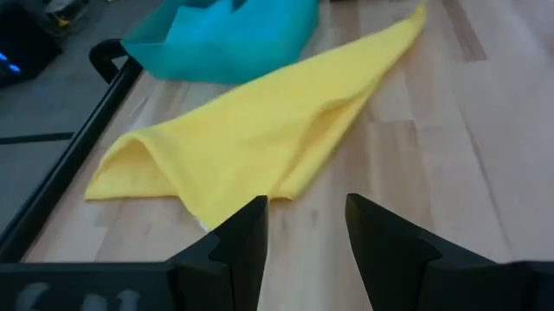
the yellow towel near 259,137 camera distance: 29.0cm
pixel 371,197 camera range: 24.2cm
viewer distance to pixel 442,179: 23.6cm
